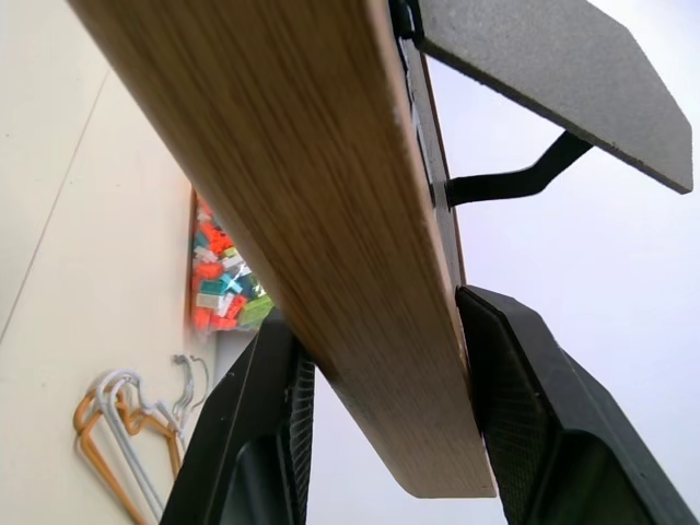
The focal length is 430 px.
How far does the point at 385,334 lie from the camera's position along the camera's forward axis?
66 millimetres

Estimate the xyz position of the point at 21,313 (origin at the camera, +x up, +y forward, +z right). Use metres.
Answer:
(-0.029, 0.241, -0.184)

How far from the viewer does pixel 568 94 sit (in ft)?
0.243

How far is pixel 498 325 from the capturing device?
7.2cm

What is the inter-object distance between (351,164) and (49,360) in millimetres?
289

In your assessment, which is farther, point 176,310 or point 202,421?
point 176,310

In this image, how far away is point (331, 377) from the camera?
7.6 centimetres

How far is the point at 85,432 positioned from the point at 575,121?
33.0 cm

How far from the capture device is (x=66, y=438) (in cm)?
27.3

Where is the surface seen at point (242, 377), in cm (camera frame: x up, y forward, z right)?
(-1.8, 6.6, -1.6)

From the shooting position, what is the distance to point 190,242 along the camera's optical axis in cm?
52.0

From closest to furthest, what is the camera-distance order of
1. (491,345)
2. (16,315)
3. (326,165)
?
(326,165) < (491,345) < (16,315)

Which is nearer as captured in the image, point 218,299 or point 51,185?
point 51,185

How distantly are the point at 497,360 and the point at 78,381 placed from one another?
30.8cm

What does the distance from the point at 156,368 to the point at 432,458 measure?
1.237 feet

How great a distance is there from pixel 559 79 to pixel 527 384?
0.052 metres

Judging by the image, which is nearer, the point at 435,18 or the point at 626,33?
the point at 435,18

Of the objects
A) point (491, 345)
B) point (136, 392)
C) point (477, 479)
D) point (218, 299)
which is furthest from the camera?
point (218, 299)

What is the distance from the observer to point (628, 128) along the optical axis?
0.088 m

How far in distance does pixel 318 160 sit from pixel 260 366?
0.112ft

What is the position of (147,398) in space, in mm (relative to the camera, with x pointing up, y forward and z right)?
(-123, 382, -177)

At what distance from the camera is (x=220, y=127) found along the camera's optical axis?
0.050 metres

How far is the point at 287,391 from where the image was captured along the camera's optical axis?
0.205 ft
